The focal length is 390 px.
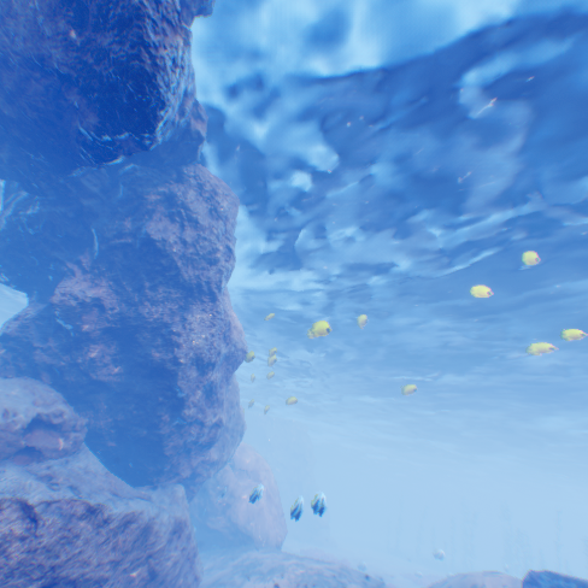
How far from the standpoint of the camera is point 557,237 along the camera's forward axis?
12.3 meters

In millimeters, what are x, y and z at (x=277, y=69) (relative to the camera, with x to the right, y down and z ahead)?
(-410, -5031, 8995)

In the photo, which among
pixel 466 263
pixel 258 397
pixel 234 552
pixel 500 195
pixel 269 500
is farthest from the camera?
pixel 258 397

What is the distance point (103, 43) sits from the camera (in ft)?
19.1

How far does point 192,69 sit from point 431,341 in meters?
16.8

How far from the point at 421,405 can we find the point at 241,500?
719 inches

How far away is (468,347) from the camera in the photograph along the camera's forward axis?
20.3 m

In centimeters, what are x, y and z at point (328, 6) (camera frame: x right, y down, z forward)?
(61, -546, 779)

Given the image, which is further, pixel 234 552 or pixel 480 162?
pixel 234 552

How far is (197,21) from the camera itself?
833 centimetres

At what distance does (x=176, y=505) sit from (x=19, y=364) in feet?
19.6

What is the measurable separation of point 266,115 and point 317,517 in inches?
1598

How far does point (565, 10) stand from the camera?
7.37m

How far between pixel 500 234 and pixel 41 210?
43.7ft

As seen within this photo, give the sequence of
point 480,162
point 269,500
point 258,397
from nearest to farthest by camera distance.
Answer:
point 480,162 → point 269,500 → point 258,397

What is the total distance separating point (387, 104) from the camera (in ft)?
30.7

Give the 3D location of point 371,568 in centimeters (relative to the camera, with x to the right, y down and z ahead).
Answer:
(635, 2276, 3126)

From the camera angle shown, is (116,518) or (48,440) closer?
(116,518)

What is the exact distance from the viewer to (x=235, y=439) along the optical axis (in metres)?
16.7

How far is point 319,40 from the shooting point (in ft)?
27.4

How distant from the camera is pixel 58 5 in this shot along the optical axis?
18.5 ft

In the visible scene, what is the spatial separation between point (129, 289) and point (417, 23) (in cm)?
906

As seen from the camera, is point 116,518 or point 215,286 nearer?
point 116,518
